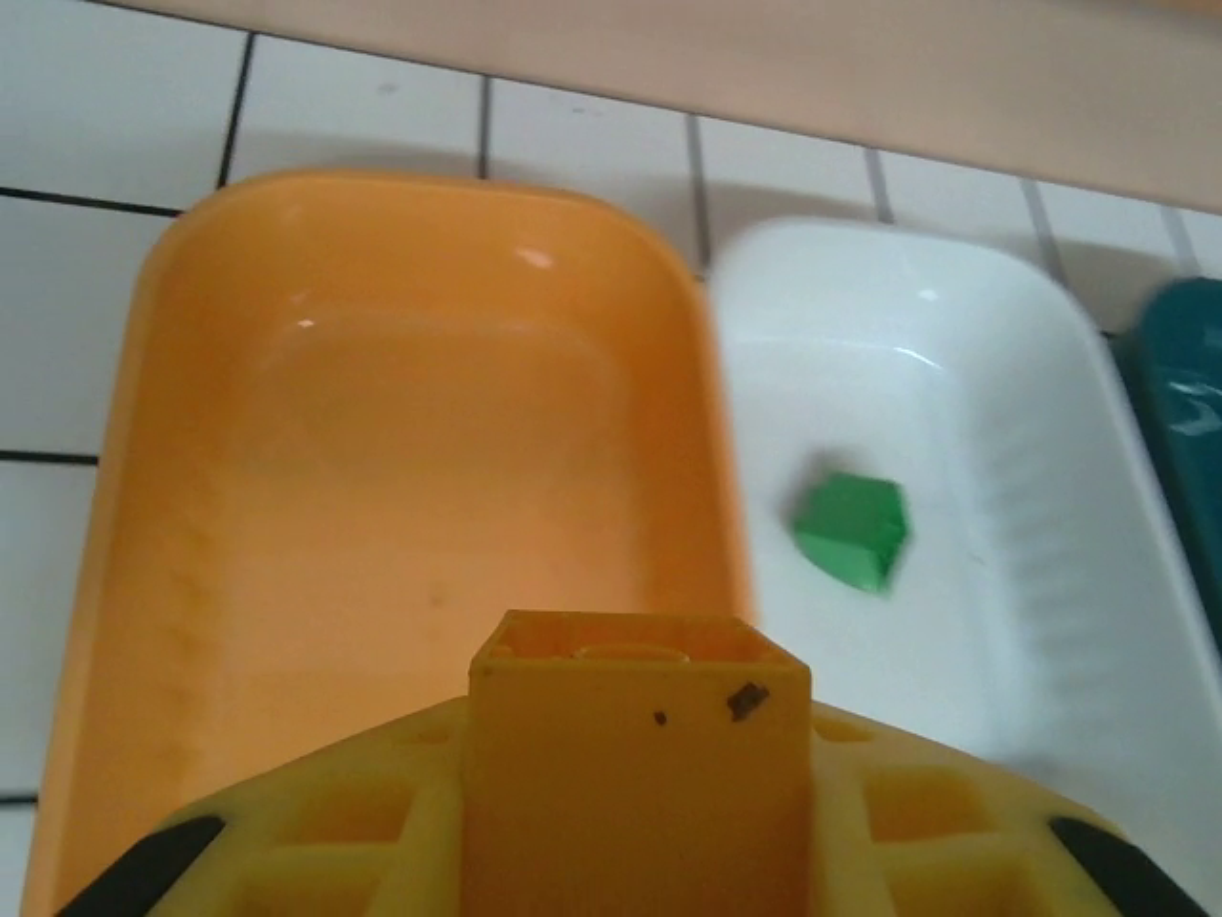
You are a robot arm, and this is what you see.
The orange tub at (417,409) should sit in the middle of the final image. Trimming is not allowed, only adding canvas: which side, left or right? left
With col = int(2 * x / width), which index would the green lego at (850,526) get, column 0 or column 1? column 1
